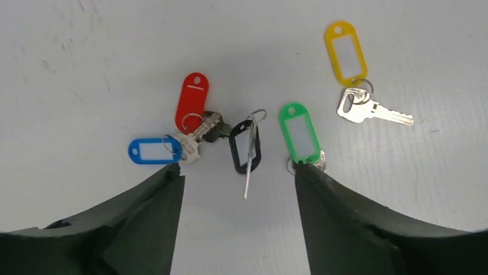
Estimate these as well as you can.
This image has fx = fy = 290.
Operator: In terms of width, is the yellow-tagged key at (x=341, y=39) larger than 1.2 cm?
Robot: yes
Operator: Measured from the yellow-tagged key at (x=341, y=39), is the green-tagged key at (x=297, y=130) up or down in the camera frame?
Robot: down
